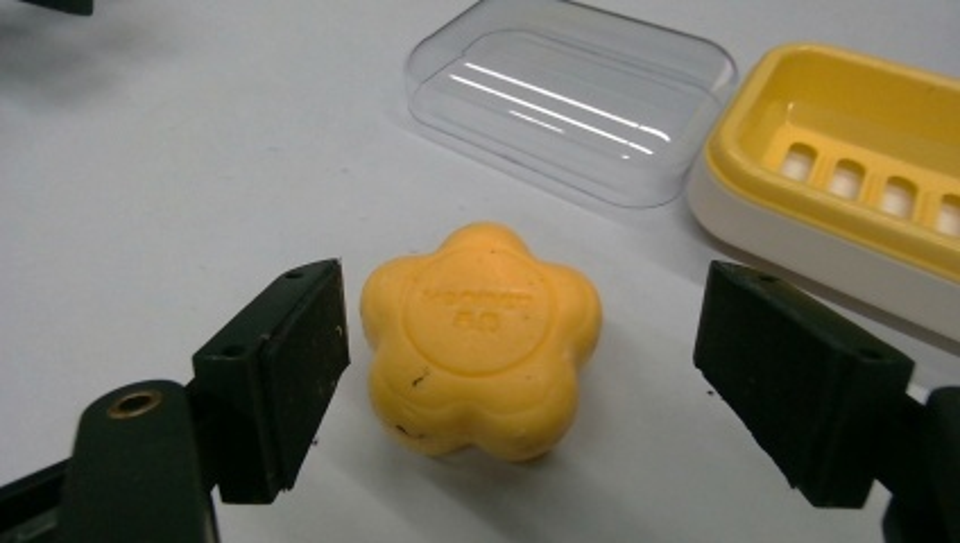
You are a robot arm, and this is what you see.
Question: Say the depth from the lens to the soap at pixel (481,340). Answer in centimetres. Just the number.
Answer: 11.6

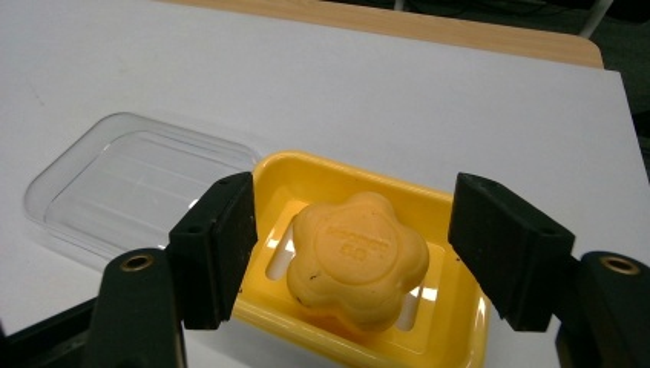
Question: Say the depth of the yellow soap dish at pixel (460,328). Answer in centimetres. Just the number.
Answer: 14.1

